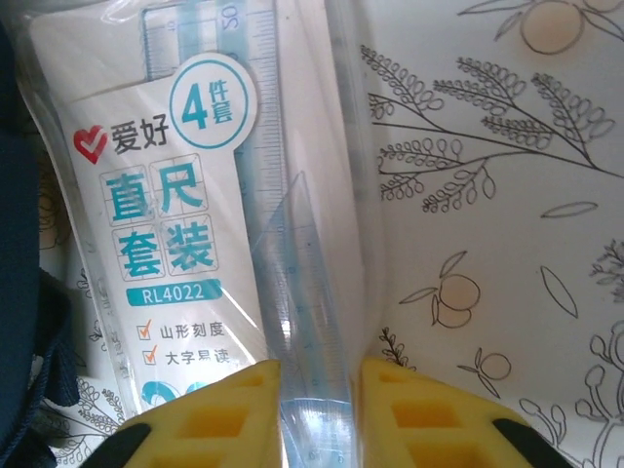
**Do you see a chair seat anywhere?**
No

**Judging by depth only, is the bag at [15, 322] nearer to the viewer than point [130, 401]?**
Yes

